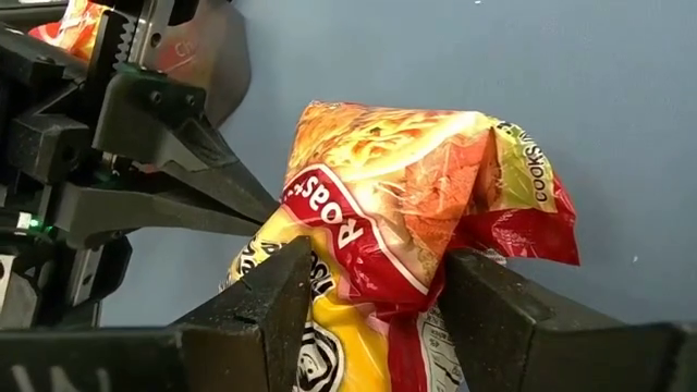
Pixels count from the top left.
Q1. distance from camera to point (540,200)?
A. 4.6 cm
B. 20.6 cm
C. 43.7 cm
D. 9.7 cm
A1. D

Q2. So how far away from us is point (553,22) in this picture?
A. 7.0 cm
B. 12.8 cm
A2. B

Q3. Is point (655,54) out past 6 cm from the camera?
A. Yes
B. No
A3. A

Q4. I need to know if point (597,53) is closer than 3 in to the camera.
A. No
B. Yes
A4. A

